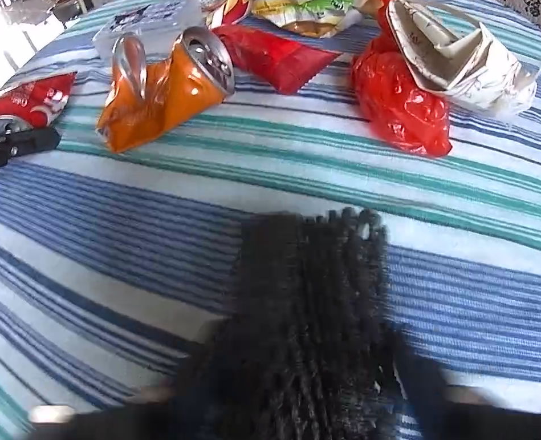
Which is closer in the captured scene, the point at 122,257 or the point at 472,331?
the point at 472,331

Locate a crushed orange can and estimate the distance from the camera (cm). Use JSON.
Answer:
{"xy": [166, 91], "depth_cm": 18.8}

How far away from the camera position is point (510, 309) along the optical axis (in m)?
0.13

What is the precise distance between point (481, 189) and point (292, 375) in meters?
0.13

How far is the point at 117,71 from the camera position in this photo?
175mm

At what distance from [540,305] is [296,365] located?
11.7 cm

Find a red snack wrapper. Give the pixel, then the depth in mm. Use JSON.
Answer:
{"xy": [280, 59], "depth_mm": 184}

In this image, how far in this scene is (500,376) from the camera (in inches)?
4.39

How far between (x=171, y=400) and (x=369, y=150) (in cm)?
15.5

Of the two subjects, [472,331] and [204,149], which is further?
[204,149]

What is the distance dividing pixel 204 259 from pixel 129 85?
10.9cm

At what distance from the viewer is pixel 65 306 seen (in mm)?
157

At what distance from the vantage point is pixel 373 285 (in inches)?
5.21

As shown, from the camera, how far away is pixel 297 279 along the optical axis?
13.6 cm

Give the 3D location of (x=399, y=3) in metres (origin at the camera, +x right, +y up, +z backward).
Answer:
(0.064, 0.115, -0.149)

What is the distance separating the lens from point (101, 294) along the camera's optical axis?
158 mm

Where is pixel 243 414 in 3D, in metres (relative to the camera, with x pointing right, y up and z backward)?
(-0.011, -0.067, -0.109)

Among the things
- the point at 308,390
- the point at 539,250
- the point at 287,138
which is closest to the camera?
the point at 308,390

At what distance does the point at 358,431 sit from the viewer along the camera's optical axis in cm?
10.1

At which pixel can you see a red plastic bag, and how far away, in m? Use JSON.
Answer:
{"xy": [400, 108], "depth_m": 0.157}

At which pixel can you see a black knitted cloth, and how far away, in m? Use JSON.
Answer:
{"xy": [309, 342], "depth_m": 0.121}

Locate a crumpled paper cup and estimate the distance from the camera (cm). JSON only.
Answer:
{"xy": [451, 56], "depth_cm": 13.1}
